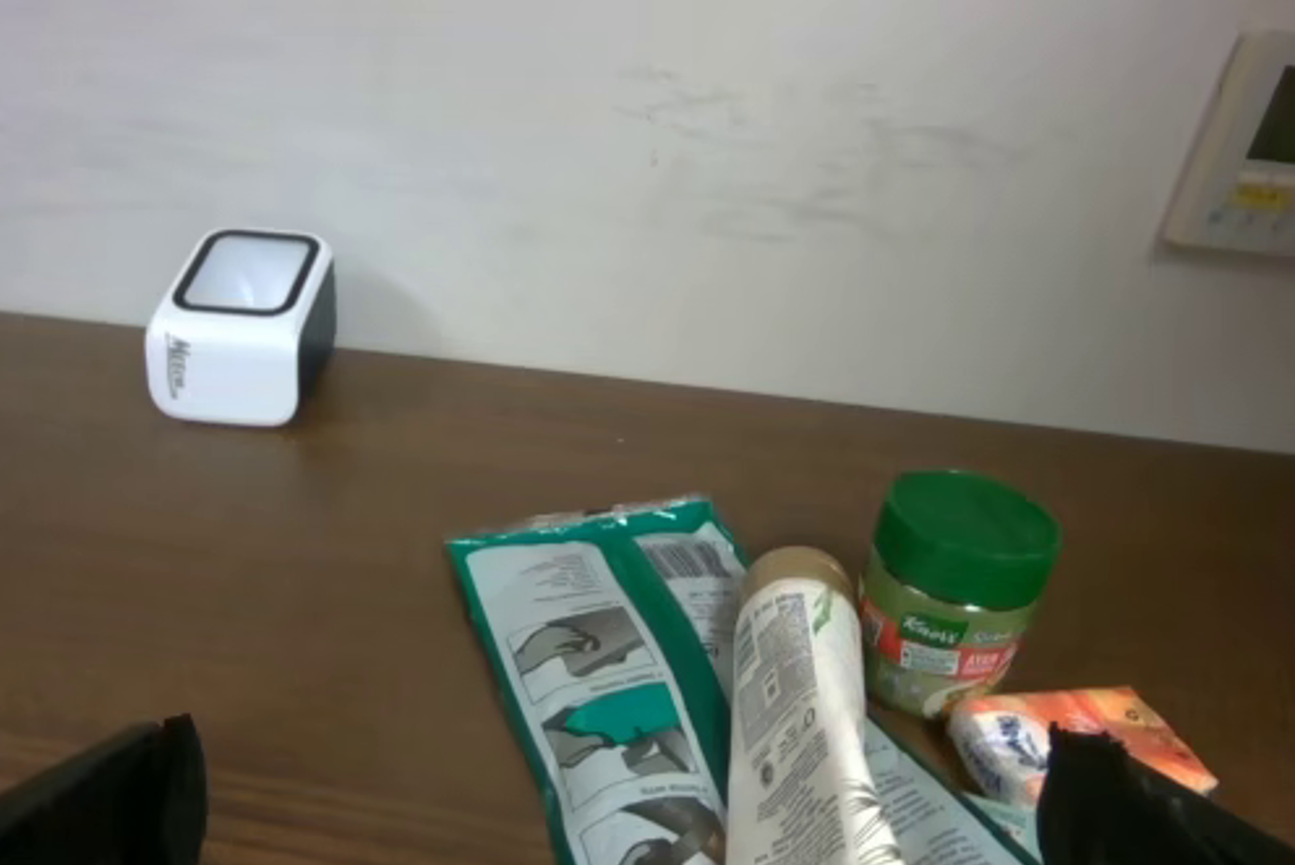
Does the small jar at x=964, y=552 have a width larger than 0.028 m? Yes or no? yes
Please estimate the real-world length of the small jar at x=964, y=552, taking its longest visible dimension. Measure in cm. 9.9 cm
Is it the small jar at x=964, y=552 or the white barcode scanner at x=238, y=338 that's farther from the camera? the white barcode scanner
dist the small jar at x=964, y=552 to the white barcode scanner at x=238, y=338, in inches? 15.9 in
